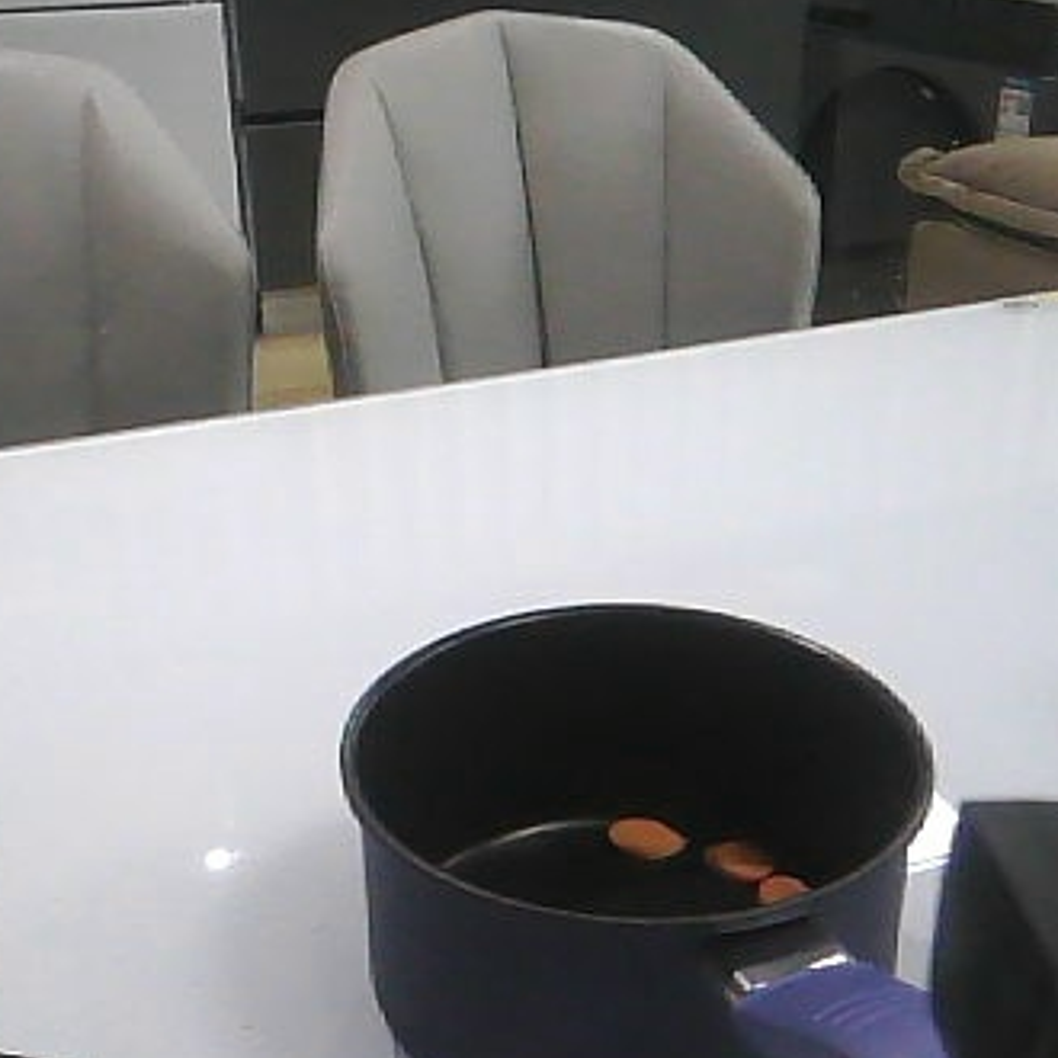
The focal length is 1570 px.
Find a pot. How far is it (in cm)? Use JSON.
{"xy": [604, 998], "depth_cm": 39.4}
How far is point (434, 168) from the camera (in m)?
1.402
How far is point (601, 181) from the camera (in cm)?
145.3
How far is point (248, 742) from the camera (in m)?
0.620
